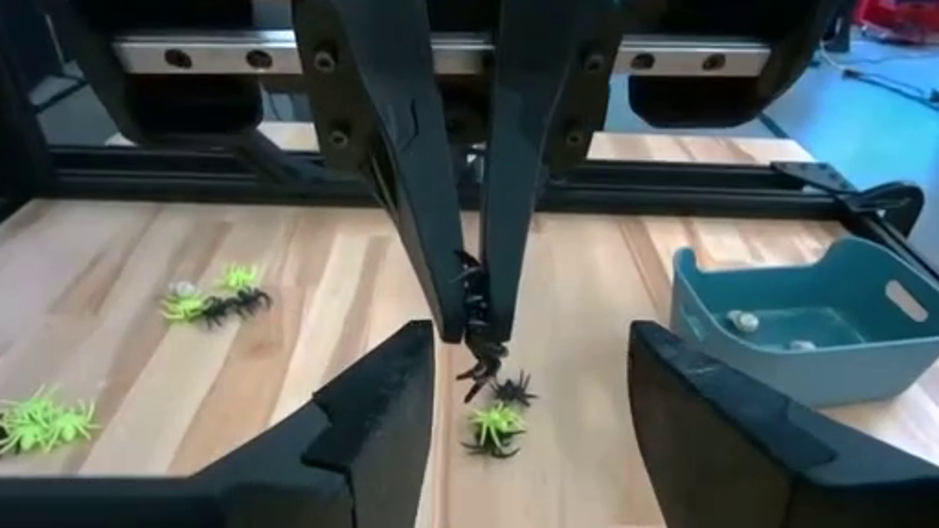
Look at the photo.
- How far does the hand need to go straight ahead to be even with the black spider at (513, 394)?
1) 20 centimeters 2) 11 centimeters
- 1)
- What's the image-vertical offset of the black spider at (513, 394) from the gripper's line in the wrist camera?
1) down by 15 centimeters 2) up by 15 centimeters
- 1)
